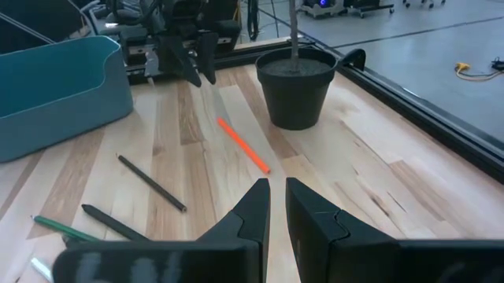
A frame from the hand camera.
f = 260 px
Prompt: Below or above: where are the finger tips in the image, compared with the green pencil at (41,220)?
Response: Above

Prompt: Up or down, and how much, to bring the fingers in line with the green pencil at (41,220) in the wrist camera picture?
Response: 135 mm down

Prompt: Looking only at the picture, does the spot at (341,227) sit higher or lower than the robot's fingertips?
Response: Lower

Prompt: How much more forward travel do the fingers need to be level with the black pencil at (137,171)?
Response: 223 mm

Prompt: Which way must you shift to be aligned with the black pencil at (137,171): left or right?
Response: Left

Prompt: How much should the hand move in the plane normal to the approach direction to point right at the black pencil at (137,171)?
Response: 172 mm left / 107 mm down

